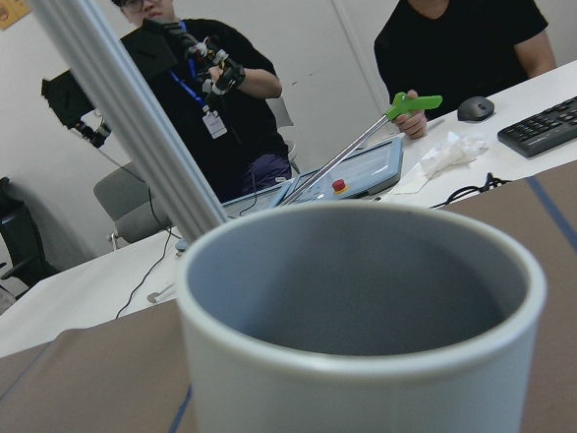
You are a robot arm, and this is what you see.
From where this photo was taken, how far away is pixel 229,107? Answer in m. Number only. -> 1.60
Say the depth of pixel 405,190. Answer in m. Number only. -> 0.89
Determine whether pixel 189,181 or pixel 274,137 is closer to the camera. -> pixel 189,181
